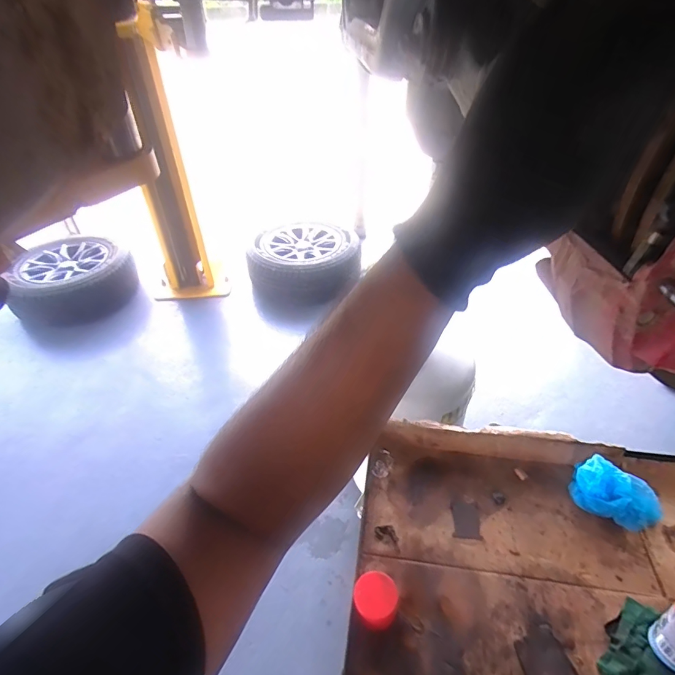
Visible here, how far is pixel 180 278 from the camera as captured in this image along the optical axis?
277.6 cm

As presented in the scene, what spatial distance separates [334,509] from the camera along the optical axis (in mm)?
1681

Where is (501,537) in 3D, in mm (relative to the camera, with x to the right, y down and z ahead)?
(282, 343, 723)

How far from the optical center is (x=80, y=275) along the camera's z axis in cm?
251.9

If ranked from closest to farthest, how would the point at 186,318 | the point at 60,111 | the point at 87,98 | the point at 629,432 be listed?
the point at 60,111 < the point at 87,98 < the point at 629,432 < the point at 186,318

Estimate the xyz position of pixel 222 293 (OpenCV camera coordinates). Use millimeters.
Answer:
(-754, -288, 2759)

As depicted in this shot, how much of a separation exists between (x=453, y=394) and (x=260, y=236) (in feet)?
6.138

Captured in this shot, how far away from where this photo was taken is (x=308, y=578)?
1.510 metres

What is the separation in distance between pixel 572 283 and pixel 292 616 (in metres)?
1.564

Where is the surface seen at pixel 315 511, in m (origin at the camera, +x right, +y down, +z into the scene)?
(-0.016, 0.122, 0.296)

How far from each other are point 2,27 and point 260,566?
30.7 cm

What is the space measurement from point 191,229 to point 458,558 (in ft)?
7.889

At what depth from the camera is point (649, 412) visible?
1894 mm

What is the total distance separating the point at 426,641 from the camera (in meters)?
0.620

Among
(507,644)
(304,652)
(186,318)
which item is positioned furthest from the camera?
(186,318)

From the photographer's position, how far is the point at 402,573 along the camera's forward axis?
0.690 meters

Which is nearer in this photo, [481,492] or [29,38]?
[29,38]

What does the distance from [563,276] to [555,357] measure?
205.6 centimetres

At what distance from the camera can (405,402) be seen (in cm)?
118.2

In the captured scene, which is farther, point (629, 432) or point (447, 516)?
point (629, 432)

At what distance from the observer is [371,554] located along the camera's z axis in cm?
71.9

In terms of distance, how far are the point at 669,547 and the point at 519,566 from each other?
0.257 meters

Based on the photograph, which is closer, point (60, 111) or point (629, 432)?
point (60, 111)
